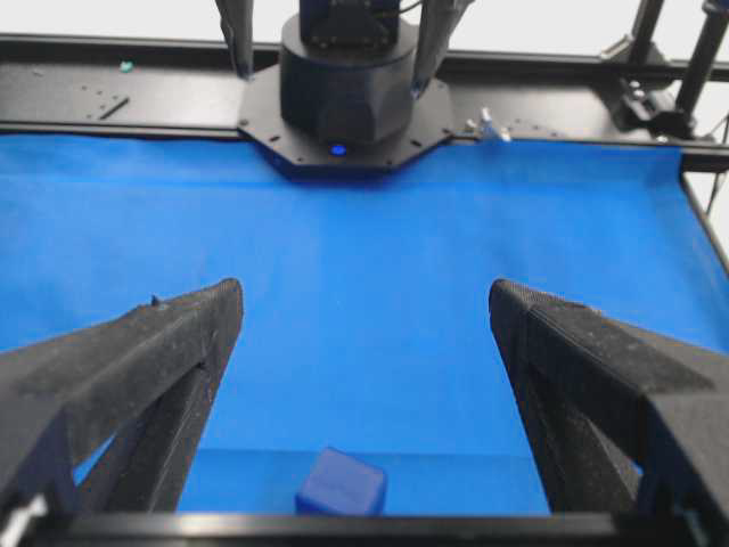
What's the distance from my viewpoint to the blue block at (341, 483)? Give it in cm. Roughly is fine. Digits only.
38
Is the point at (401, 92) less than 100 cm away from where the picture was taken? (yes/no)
Yes.
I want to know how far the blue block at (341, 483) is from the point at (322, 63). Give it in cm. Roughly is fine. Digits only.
37
